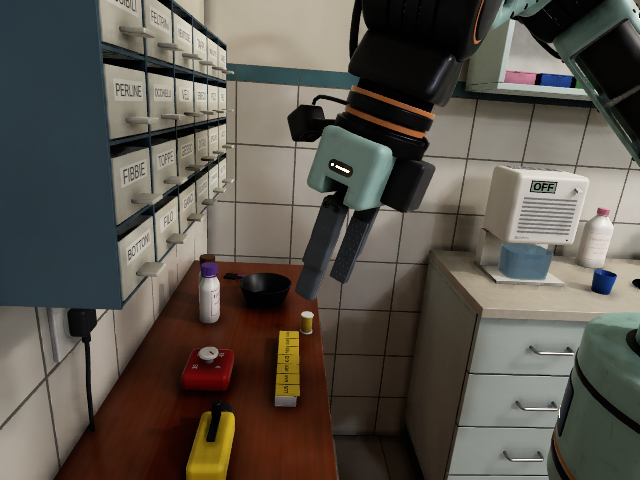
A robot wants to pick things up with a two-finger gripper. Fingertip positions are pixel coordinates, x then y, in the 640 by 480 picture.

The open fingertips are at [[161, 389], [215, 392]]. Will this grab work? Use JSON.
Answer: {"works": false, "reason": "slips"}

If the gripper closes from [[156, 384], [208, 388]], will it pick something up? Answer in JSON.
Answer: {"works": false, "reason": "finger_hits_object"}

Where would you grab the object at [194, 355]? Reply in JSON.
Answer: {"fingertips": [[183, 366], [234, 367]]}

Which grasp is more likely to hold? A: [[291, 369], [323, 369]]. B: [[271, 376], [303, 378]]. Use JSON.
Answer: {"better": "B", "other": "finger_hits_object"}

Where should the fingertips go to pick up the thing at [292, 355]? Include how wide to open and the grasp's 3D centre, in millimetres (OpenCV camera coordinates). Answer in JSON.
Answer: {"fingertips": [[271, 367], [303, 367]], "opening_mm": 61, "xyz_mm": [-61, 242, 805]}

